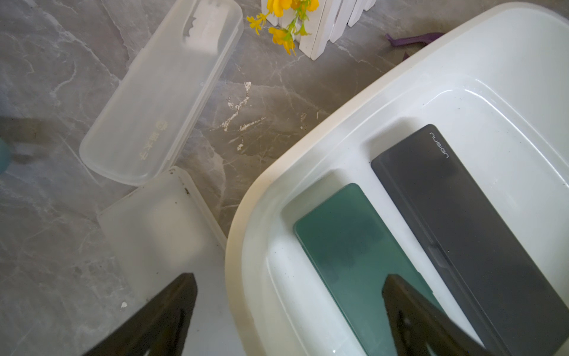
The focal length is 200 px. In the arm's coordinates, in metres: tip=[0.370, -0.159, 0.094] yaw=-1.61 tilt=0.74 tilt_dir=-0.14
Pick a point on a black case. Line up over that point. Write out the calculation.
Black case: pixel (516, 312)
Going straight down, the gripper lands at: (277, 259)
Gap right in the picture ≈ 0.200 m
Gap up in the picture ≈ -0.039 m
Picture right, in the arm's axes = (cos(yaw), sin(yaw)) = (cos(-1.61), sin(-1.61)) = (-0.039, -0.999)
Picture up, in the arm's axes = (-sin(yaw), cos(yaw)) = (0.999, -0.039)
Move = gap right * picture right + gap up * picture up = 0.200 * (-0.039, -0.999) + (-0.039) * (0.999, -0.039) = (-0.047, -0.198) m
New position = tip + move = (0.370, -0.159) + (-0.047, -0.198) = (0.323, -0.357) m
Length of the move = sqrt((-0.047)^2 + (-0.198)^2) = 0.204 m
Lined up to begin with (within 0.02 m)? 0.204 >= 0.02, so no
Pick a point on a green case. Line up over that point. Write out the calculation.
Green case: pixel (352, 249)
Going straight down, the gripper lands at: (277, 259)
Gap right in the picture ≈ 0.063 m
Gap up in the picture ≈ 0.009 m
Picture right, in the arm's axes = (cos(yaw), sin(yaw)) = (cos(-1.61), sin(-1.61)) = (-0.039, -0.999)
Picture up, in the arm's axes = (-sin(yaw), cos(yaw)) = (0.999, -0.039)
Move = gap right * picture right + gap up * picture up = 0.063 * (-0.039, -0.999) + 0.009 * (0.999, -0.039) = (0.007, -0.063) m
New position = tip + move = (0.370, -0.159) + (0.007, -0.063) = (0.377, -0.222) m
Length of the move = sqrt(0.007^2 + (-0.063)^2) = 0.063 m
Lined up to begin with (within 0.02 m)? 0.063 >= 0.02, so no
